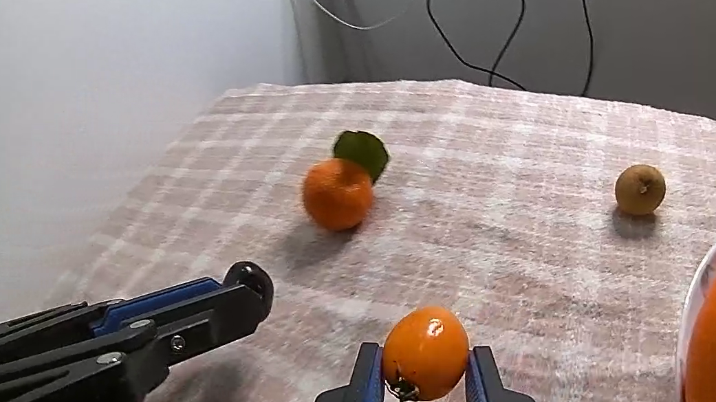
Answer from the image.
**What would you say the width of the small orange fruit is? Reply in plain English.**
The small orange fruit measures 2.4 cm across.

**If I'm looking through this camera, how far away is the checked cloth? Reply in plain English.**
Looking through the camera, the checked cloth is about 19.1 cm away.

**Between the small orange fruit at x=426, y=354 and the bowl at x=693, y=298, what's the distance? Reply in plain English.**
In the real scene, the small orange fruit and the bowl are separated by 9.6 cm, point to point.

